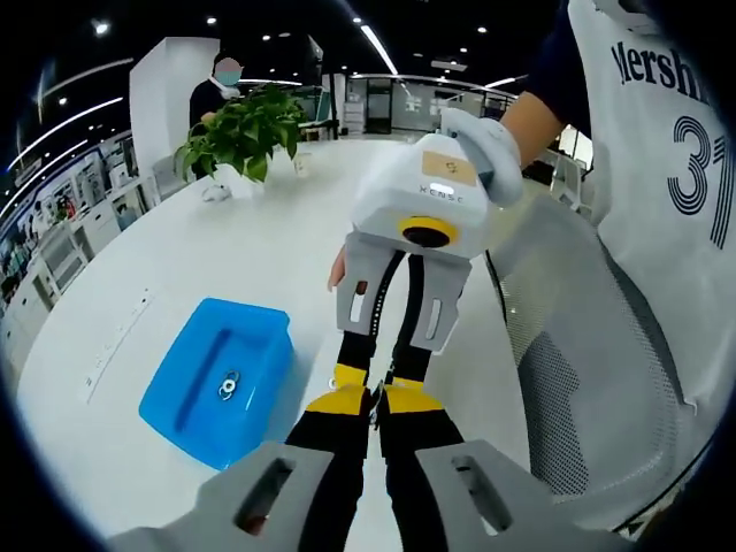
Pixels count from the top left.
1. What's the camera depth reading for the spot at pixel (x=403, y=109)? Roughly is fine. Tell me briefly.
About 5356 millimeters.
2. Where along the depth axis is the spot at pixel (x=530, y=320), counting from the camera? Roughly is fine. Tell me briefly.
294 millimeters, roughly.
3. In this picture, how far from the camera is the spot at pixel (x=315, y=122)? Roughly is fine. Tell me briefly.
I'd estimate 1492 millimeters.
